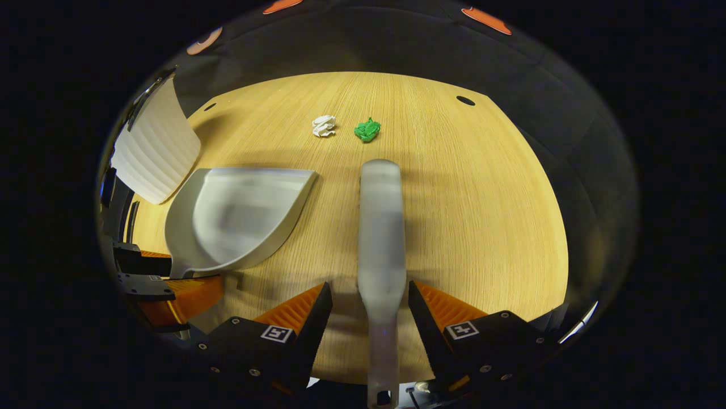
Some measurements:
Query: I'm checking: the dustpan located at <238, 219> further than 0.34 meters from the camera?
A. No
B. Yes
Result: A
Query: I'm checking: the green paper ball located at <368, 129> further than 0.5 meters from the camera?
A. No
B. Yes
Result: A
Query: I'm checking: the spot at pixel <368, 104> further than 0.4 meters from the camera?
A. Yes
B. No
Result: B
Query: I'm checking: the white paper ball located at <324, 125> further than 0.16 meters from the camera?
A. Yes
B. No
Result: A
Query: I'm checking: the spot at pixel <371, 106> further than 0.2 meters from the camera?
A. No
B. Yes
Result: B
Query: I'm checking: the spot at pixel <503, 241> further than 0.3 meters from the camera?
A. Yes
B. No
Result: B
